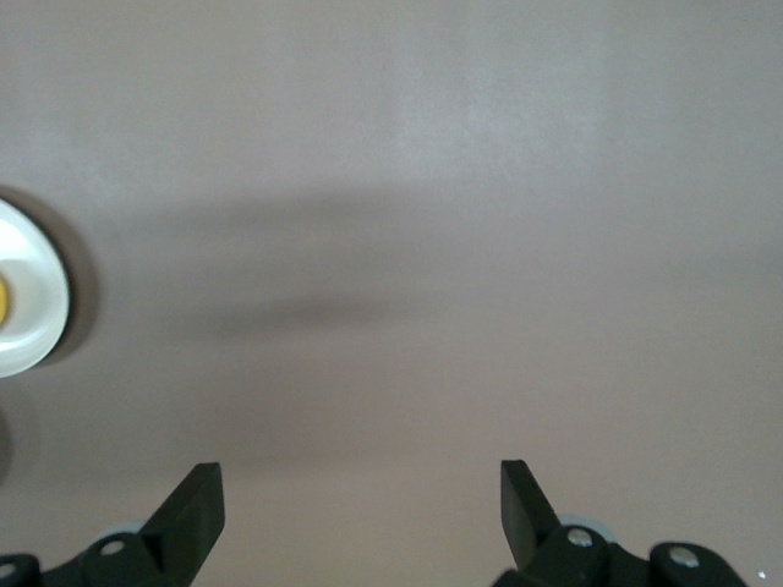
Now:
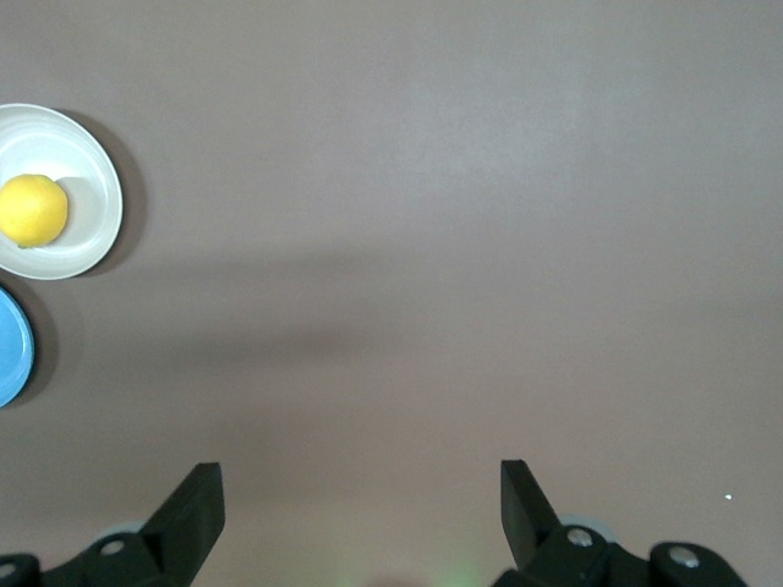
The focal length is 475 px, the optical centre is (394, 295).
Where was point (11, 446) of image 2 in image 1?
out of view
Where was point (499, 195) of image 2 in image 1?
[503, 272]
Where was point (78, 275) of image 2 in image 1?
[13, 377]
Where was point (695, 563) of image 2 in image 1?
on the gripper
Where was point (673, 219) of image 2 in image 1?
[709, 293]
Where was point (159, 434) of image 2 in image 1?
hidden
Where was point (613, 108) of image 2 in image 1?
[640, 167]
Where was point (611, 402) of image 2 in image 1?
[633, 495]
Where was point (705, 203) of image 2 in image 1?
[748, 274]
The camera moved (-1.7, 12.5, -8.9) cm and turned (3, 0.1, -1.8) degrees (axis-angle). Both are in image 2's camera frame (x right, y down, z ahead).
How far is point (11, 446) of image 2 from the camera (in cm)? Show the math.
Same point in image 1: out of view, so can't triangulate
Estimated depth ~ 62.8 cm
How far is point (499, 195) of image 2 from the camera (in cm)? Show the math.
Same point in image 1: (503, 272)
Lens distortion: small
With the camera's turn undone = (503, 272) rotated by (-3, -0.1, 1.8) degrees = (502, 300)
Shift in y = 300 - 195 = 105 px
Pixels from centre = 300 - 295 = 5 px
Depth = (focal length * move down - pixels from centre * move ahead) / shift = (475 * 12.5 - 5 * (-8.9)) / 105 = (5937.5 - (-44.5)) / 105 = 5982 / 105 = 57.0 cm
